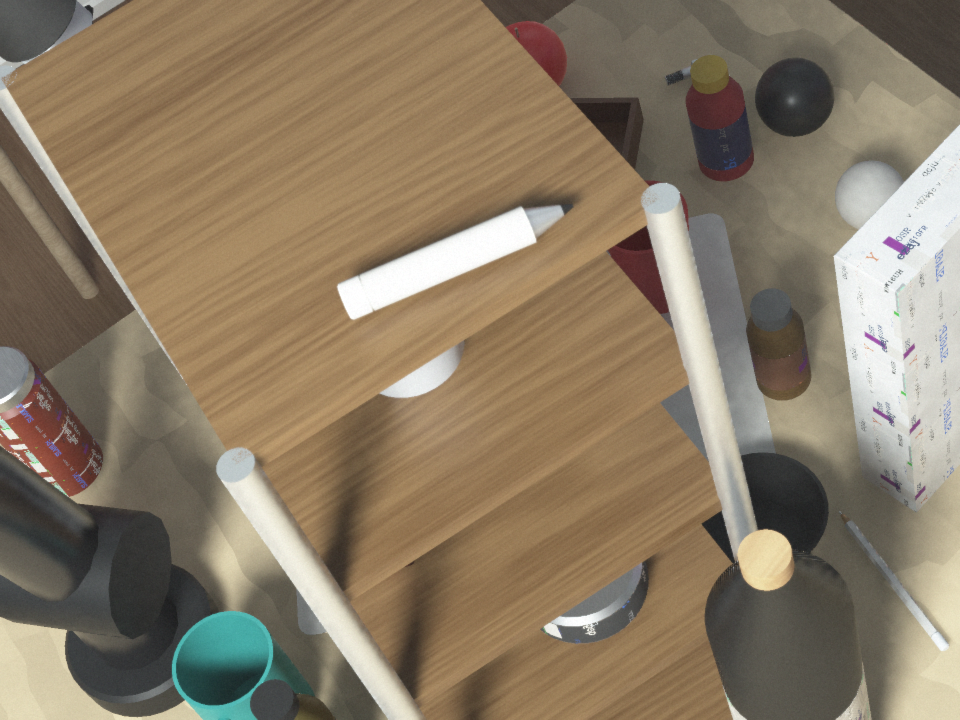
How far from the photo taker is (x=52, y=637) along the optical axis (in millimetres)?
1492

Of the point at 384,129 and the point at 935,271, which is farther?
the point at 935,271

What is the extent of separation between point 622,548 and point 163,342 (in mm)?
329

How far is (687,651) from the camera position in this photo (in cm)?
120.3

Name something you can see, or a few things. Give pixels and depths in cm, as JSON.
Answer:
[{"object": "bottle", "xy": [718, 121], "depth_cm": 152.1}, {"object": "pencil", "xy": [895, 584], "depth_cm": 134.2}]

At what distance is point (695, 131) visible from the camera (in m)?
1.55

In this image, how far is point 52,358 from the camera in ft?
8.76

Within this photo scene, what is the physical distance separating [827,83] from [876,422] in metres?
0.37

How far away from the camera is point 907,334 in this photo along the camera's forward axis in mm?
1190

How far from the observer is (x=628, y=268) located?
1.47m

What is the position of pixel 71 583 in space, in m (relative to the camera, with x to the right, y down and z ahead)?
(-0.283, 0.155, 1.293)

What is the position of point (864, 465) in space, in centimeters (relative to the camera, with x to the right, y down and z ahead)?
(28.5, 7.8, 138.3)

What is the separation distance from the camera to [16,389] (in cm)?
144.5

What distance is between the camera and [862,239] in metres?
1.17

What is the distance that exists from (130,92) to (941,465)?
0.68 metres

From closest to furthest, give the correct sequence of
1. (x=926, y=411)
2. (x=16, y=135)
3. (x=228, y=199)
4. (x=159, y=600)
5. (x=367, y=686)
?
(x=228, y=199) → (x=367, y=686) → (x=926, y=411) → (x=159, y=600) → (x=16, y=135)

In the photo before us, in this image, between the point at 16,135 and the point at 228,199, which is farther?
the point at 16,135

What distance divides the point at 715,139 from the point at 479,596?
585 mm
